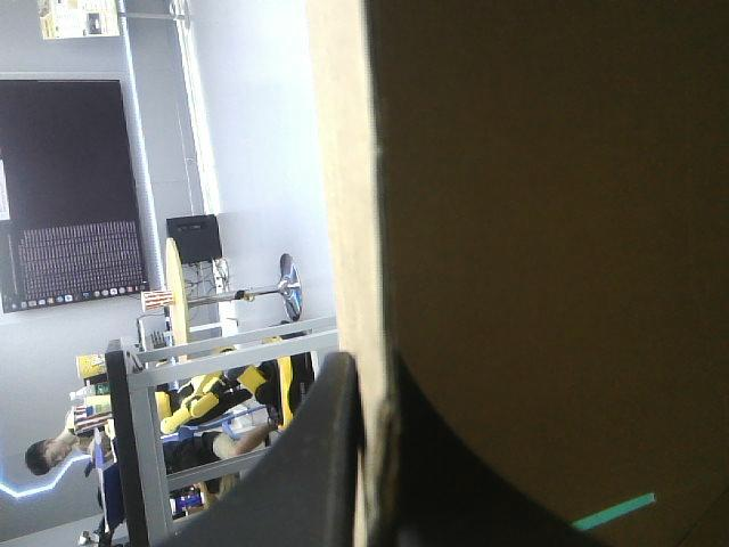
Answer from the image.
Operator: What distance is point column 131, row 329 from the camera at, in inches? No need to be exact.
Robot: 187 inches
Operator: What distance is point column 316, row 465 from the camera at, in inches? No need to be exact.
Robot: 3 inches
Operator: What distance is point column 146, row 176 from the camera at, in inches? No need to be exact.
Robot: 190 inches
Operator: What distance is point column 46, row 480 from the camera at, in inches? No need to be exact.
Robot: 174 inches
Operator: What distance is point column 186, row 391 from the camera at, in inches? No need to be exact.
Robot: 171 inches
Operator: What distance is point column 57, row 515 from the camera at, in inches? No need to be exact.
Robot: 175 inches
